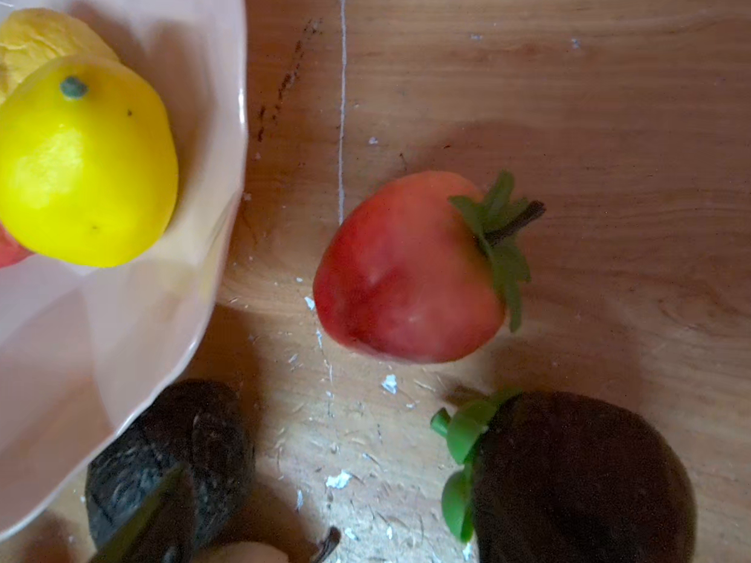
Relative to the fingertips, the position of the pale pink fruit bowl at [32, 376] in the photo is higher.
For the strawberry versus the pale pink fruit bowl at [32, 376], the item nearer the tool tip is the strawberry.
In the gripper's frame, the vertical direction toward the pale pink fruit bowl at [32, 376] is down.
